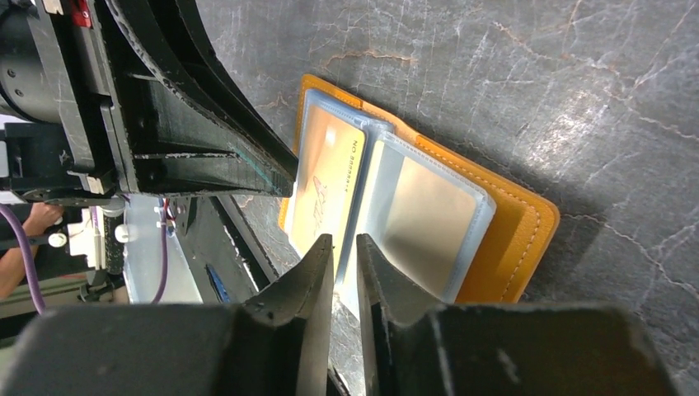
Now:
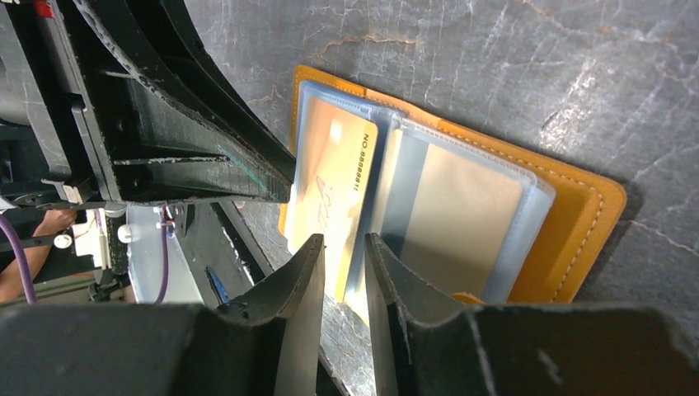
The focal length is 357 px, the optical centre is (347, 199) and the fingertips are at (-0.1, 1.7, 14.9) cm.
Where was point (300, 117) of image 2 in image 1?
[303, 122]
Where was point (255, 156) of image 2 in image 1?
[262, 153]
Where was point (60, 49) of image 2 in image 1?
[92, 55]
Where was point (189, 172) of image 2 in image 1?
[200, 167]
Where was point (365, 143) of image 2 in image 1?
[354, 149]
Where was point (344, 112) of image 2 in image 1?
[339, 121]
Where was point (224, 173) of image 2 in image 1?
[233, 169]
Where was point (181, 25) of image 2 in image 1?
[197, 35]
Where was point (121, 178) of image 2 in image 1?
[140, 171]
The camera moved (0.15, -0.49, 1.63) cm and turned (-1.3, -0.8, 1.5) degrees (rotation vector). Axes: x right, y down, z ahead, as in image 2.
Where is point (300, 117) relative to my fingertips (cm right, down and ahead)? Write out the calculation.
Match in image 1: (303, 122)
Lens distortion: small
With the camera's turn undone = (303, 122) rotated by (1.3, 0.8, -1.5) degrees = (306, 115)
Disparity in x = 306 − 300 = 6 px, too small to triangulate
Estimated depth ≈ 18.1 cm
Right of the camera = (x − centre x) × depth ÷ focal length = (300 − 347) × 18.1 ÷ 357 = -2.4 cm
Down from the camera = (y − centre y) × depth ÷ focal length = (117 − 199) × 18.1 ÷ 357 = -4.2 cm
Offset = (right, down, depth) − fingertips = (-2.4, -4.2, 18.1) − (-0.1, 1.7, 14.9) = (-2.3, -5.9, 3.2) cm
Between the fingers? no
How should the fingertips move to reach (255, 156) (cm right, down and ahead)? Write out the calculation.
Match in image 1: (262, 153)
Lens distortion: small
With the camera's turn undone = (262, 153) rotated by (1.3, 0.8, -1.5) degrees = (266, 147)
Disparity in x = 266 − 255 = 11 px
Pixels from centre = 266 − 347 = -81 px
Depth = (focal length × move right − pixels from centre × move ahead) ÷ disparity = (357 × 0.15 − (-81) × 1.63) ÷ 11 = (53.55 − (-132.03)) ÷ 11 = 185.58 ÷ 11 = 16.9 cm
Right of the camera = (x − centre x) × depth ÷ focal length = (255 − 347) × 16.9 ÷ 357 = -4.4 cm
Down from the camera = (y − centre y) × depth ÷ focal length = (156 − 199) × 16.9 ÷ 357 = -2.0 cm
Offset = (right, down, depth) − fingertips = (-4.4, -2.0, 16.9) − (-0.1, 1.7, 14.9) = (-4.3, -3.7, 2.0) cm
Between the fingers? no
